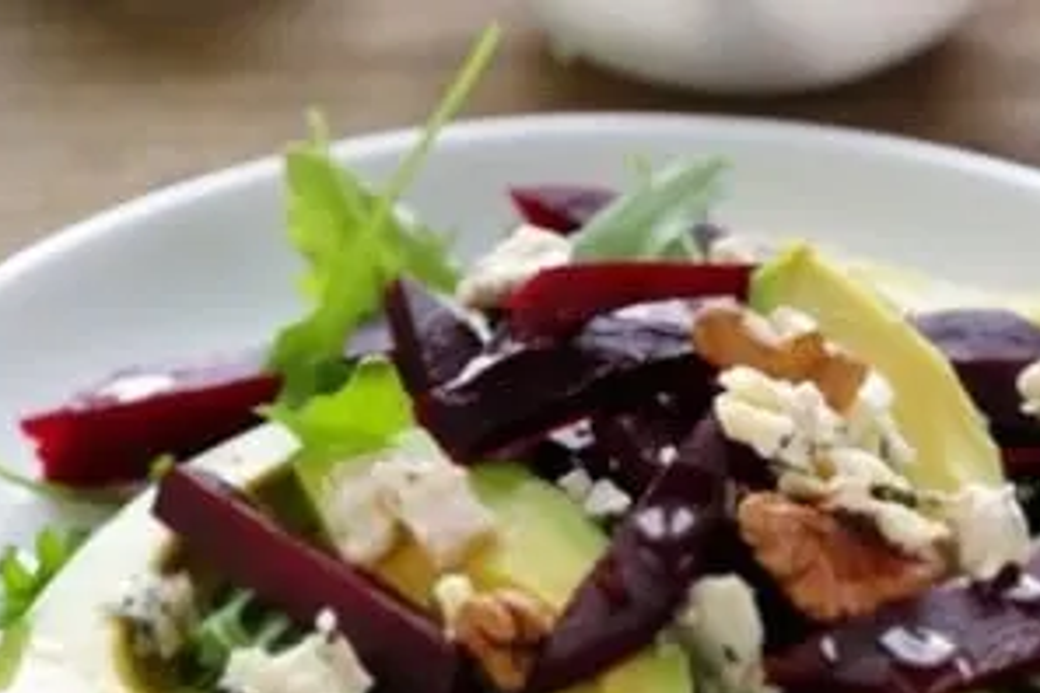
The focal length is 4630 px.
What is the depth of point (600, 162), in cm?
86.5
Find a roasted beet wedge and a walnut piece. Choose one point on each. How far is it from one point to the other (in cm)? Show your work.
Roasted beet wedge: at (968, 638), depth: about 69.6 cm
Walnut piece: at (828, 558), depth: about 69.6 cm
Gap in the image plane: about 2.4 cm
Depth gap = 69.6 - 69.6 = 0.0 cm
Straight-line distance = sqrt(gap in the image plane^2 + depth gap^2) = sqrt(2.4^2 + 0.0^2) = 2.4 cm
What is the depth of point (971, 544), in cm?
70.8
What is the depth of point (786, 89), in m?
0.942
